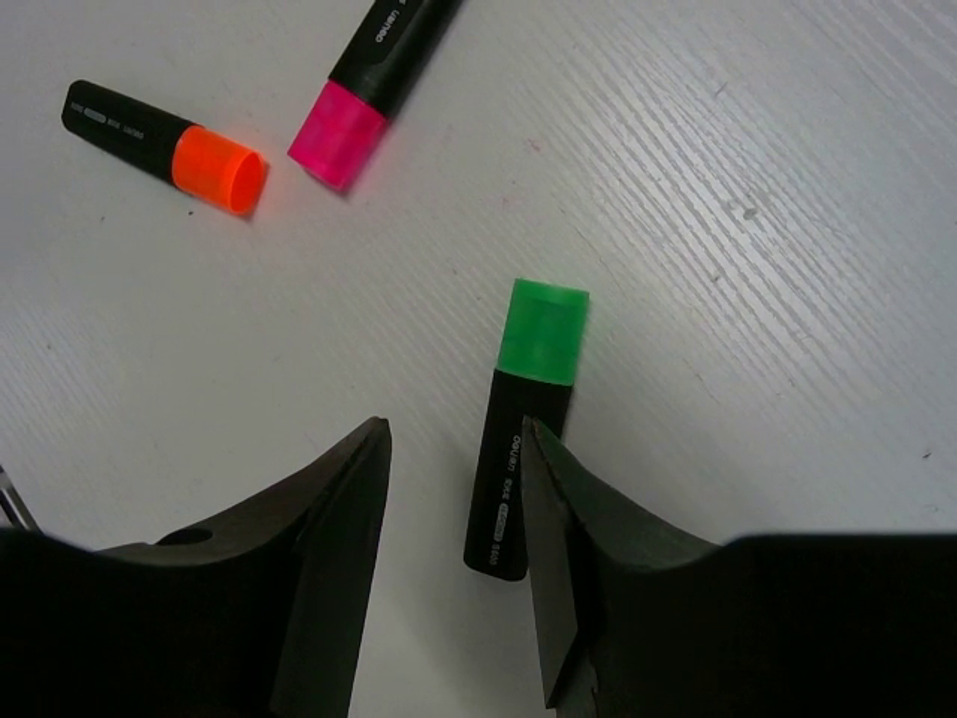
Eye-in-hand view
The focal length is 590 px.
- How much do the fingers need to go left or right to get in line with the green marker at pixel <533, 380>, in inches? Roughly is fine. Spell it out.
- Right by one inch.
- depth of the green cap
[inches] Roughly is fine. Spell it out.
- Eight inches.
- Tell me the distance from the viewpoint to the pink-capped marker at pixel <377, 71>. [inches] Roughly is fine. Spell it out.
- Eight inches.
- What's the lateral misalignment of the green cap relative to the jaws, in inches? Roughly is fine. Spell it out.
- Right by one inch.
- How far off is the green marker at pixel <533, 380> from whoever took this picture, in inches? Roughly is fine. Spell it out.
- Eight inches.
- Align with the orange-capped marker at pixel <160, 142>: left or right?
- Left.
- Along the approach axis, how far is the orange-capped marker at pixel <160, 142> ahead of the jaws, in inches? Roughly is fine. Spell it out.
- Five inches.
